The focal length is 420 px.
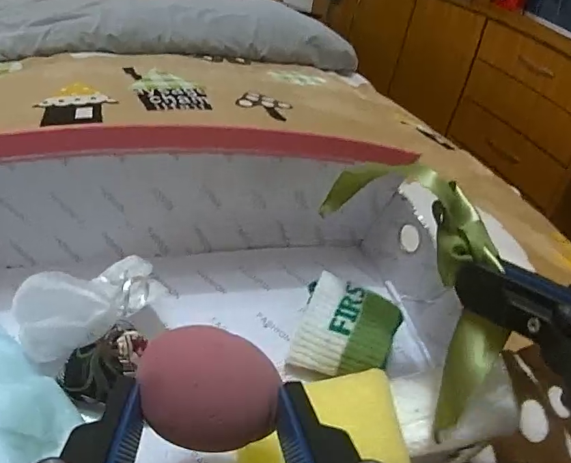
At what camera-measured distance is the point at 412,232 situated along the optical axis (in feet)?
0.845

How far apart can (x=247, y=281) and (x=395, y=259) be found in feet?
0.327

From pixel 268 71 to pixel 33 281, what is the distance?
76.5cm

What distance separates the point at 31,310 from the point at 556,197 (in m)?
1.466

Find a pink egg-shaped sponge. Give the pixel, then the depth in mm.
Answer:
(207, 387), 105 mm

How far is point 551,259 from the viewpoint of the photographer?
0.472 meters

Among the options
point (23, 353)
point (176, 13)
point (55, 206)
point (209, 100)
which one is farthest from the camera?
point (176, 13)

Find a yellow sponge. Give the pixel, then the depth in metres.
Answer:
(366, 414), 0.157 metres

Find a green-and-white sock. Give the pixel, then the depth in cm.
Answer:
(350, 329), 20.5 cm

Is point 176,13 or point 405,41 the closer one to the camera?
point 176,13

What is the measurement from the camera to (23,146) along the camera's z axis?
0.158m

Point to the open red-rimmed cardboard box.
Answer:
(156, 144)

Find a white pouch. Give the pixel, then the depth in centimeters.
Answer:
[74,307], 14.5 centimeters

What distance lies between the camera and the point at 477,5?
1.315m

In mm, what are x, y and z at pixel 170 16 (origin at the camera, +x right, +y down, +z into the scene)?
(-216, -457, 770)

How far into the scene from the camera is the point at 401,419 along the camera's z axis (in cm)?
16.9

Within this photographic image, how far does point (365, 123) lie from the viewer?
665mm

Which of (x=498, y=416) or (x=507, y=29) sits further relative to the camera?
(x=507, y=29)

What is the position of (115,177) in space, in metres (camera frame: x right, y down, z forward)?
(-0.082, -0.028, 0.192)

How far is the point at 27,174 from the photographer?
0.169 meters

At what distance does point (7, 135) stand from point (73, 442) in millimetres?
139

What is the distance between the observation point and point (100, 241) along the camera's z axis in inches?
8.61
